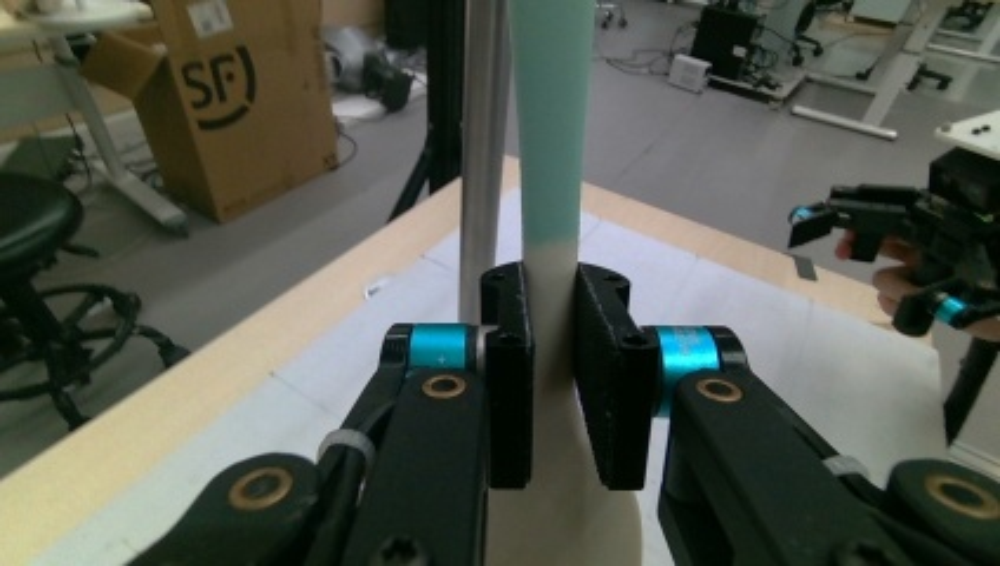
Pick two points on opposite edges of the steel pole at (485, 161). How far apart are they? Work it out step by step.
Real size: about 1.8 cm
Opposite edges: (464, 161), (501, 162)
Size in the image = sqrt((501 - 464)^2 + (162 - 161)^2) = 37 px
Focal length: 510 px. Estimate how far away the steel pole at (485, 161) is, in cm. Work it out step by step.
Distance = focal length * real size / size in the image = 510 * 1.8 / 37 = 24.8 cm
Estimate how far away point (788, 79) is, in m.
3.19
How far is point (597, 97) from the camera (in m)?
2.88
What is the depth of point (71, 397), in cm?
114.5
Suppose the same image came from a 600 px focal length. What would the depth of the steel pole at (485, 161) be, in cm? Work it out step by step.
Distance = focal length * real size / size in the image = 600 * 1.8 / 37 = 29.2 cm
